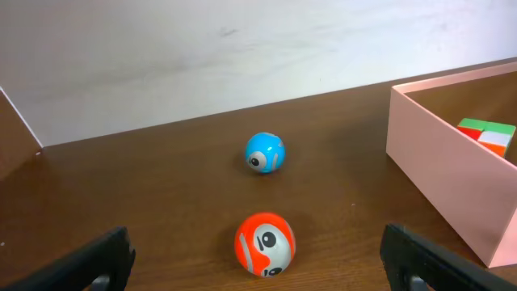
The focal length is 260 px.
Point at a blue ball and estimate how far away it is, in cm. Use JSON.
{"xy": [264, 149], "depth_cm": 36.6}
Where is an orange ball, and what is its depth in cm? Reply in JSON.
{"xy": [264, 246], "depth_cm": 22.4}
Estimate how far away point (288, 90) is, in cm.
61.0
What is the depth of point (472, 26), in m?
0.55
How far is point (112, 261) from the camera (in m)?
0.08
